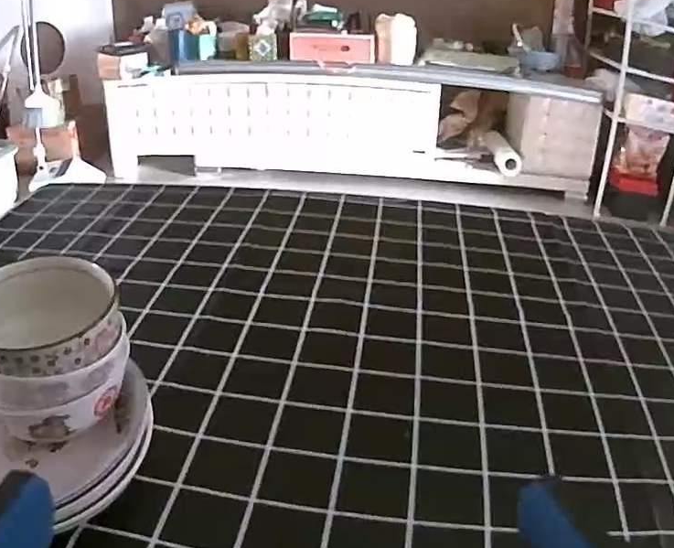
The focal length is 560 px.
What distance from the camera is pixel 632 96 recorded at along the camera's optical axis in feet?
5.411

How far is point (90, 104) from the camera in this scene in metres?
2.170

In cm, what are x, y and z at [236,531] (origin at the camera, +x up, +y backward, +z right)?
(-15.8, -31.5, -6.0)

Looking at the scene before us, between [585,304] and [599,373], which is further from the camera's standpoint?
[585,304]

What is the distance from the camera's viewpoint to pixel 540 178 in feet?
6.343

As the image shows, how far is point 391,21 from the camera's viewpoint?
5.557 feet

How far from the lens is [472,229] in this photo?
0.697 m

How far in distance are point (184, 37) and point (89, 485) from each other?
177.5 cm

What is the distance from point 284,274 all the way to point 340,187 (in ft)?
4.475

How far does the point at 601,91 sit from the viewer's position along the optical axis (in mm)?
1776

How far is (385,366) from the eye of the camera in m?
0.464

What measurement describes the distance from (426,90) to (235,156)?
0.706m

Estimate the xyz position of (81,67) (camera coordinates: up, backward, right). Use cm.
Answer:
(90.8, -210.9, -106.7)

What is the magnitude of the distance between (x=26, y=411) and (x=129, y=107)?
71.22 inches

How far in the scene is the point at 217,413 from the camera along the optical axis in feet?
1.324

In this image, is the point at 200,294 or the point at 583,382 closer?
the point at 583,382

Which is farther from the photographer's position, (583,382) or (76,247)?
(76,247)

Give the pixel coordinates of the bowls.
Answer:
[43,344]
